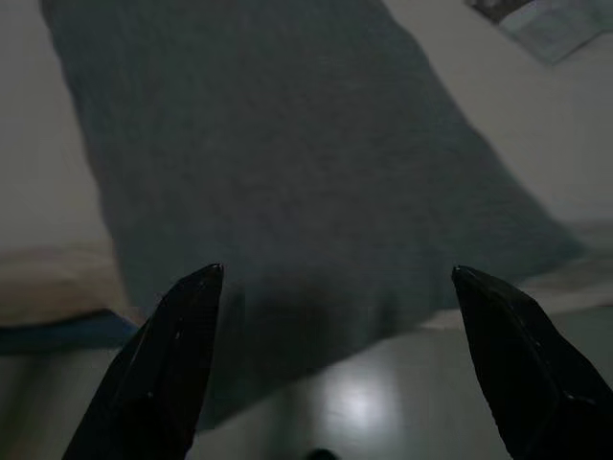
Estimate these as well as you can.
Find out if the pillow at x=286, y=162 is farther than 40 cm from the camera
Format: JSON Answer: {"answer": false}
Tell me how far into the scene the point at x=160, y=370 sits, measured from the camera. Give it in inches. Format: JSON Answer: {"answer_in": 2.8}
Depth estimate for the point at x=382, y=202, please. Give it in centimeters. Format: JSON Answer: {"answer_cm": 20.6}
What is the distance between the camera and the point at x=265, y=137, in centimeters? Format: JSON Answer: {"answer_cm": 21.3}
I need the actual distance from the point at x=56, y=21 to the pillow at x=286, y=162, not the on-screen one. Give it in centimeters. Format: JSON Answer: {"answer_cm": 18.5}
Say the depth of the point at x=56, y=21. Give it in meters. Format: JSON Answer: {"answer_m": 0.251}
